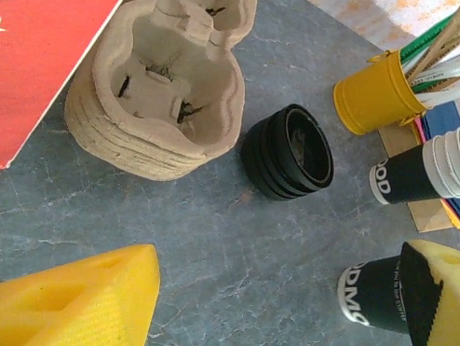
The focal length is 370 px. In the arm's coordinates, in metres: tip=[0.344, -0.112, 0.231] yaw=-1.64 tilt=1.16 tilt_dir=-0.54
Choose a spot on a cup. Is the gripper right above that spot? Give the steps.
Cup: pixel (370, 287)
Where the gripper would land: (37, 299)
Gap right in the picture ≈ 0.293 m
Gap up in the picture ≈ 0.019 m
Picture right, in the arm's axes = (cos(yaw), sin(yaw)) = (cos(-1.64), sin(-1.64)) = (-0.069, -0.998)
Picture up, in the arm's axes = (-sin(yaw), cos(yaw)) = (0.998, -0.069)
Move = gap right × picture right + gap up × picture up = 0.293 × (-0.069, -0.998) + 0.019 × (0.998, -0.069) = (-0.001, -0.294) m
New position = tip + move = (0.344, -0.112) + (-0.001, -0.294) = (0.343, -0.406) m
Distance to move = √((-0.001)² + (-0.294)²) = 0.294 m
Lined up (within 0.02 m)? 0.294 ≥ 0.02, so no
